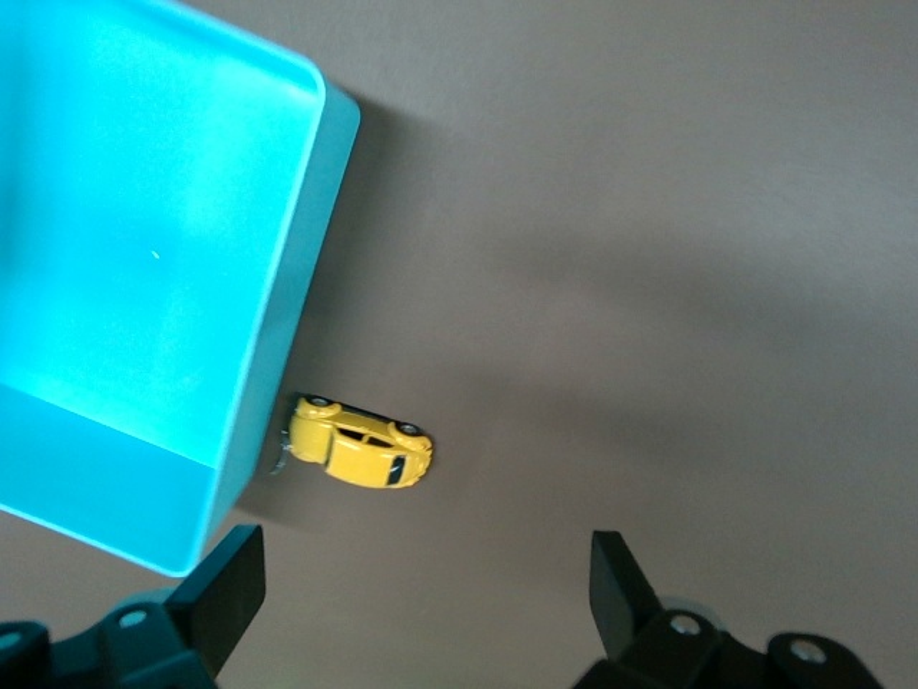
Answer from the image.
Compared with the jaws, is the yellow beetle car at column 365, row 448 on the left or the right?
left
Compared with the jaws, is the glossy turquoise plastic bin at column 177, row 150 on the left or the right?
left
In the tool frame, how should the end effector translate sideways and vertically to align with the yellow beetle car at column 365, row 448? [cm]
left by 5.9, then down by 2.6
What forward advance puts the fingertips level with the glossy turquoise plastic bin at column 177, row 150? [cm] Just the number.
21.9
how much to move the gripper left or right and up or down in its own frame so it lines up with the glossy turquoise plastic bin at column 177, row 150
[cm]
left by 18.1, then up by 17.7
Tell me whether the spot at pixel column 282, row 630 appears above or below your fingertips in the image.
below
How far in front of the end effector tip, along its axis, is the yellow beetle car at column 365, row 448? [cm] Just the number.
22.3
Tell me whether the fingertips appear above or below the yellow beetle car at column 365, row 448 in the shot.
below
